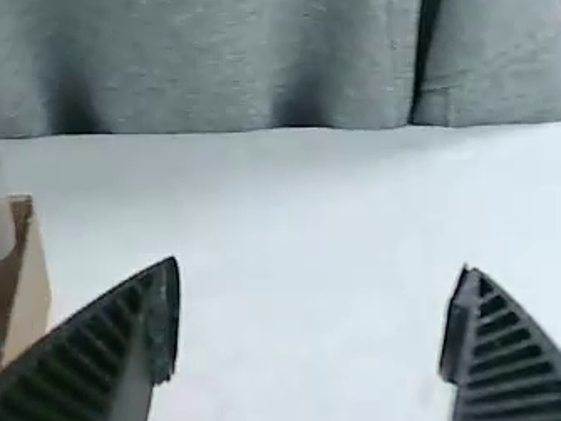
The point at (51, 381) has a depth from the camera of 10 centimeters.
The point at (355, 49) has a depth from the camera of 43 centimeters.
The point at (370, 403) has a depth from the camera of 28 centimeters.
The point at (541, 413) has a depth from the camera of 10 centimeters.
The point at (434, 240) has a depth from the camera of 38 centimeters.
